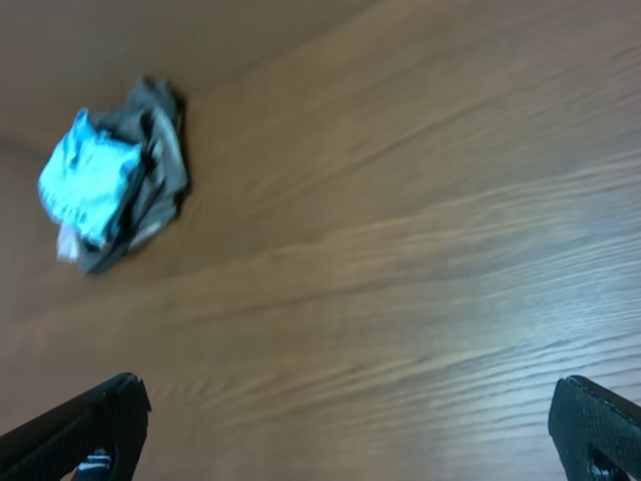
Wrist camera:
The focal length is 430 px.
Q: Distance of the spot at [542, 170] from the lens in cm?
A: 42.8 cm, roughly.
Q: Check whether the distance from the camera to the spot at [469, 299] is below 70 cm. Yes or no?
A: Yes.
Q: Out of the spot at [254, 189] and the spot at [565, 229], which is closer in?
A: The spot at [565, 229], I think.
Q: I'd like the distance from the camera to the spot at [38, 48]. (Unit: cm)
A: I'd say 74.1 cm.
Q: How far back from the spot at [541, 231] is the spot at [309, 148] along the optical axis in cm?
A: 22.0 cm.
